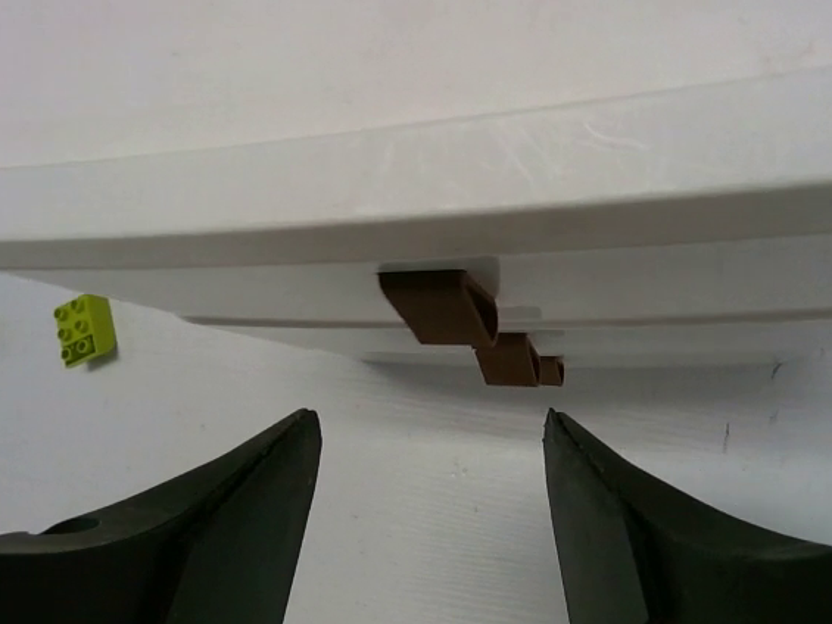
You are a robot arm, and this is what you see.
> Along the approach direction, how far must the gripper still advance to reach the green lego at (83, 320)? Reply in plain English.
About 19.9 cm.
> Before grasping the green lego at (83, 320), does the gripper need to go left? (yes/no)
yes
